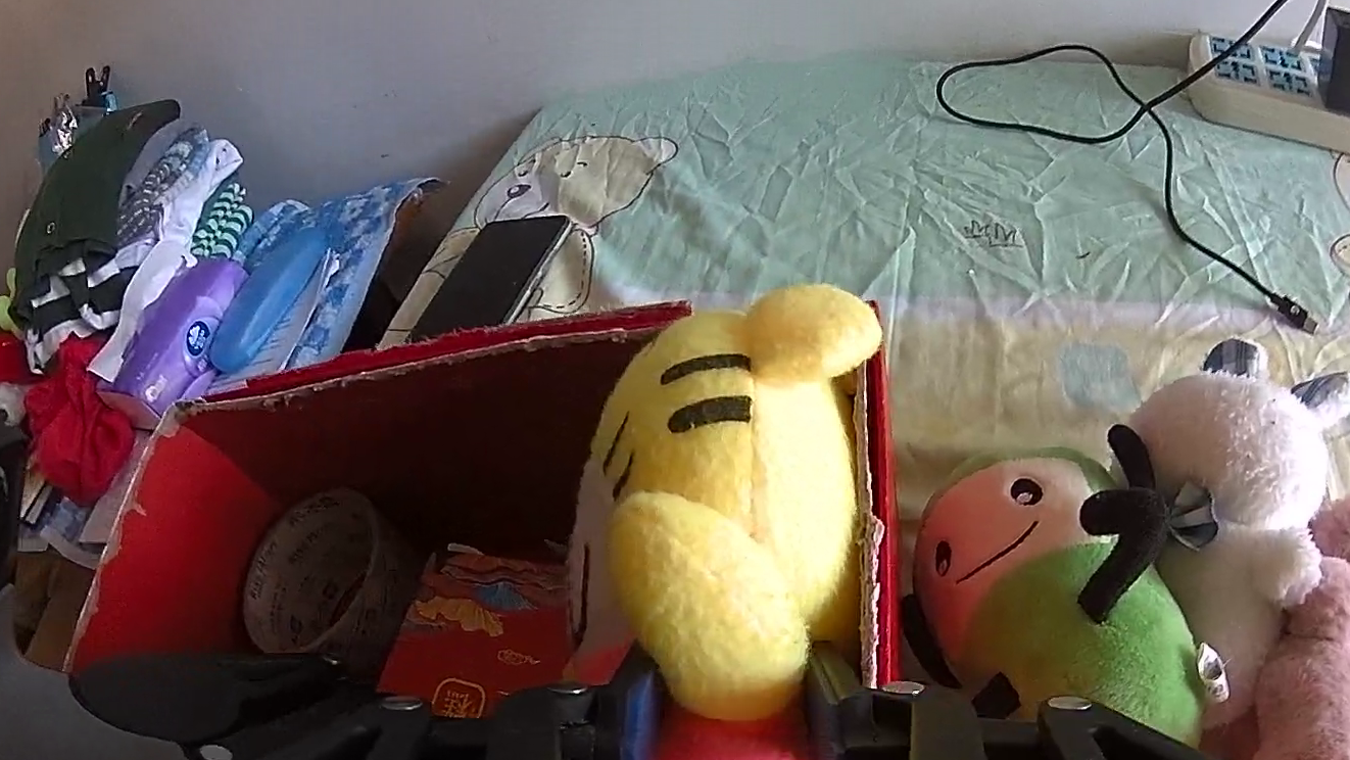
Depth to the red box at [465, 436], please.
The red box at [465, 436] sits about 26.0 centimetres away.
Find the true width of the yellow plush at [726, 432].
That'd be about 5.3 centimetres.
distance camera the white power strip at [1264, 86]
Looks like 38.4 centimetres.
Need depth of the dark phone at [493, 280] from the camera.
Around 45.4 centimetres.
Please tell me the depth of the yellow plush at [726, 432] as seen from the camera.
The yellow plush at [726, 432] sits about 14.9 centimetres away.
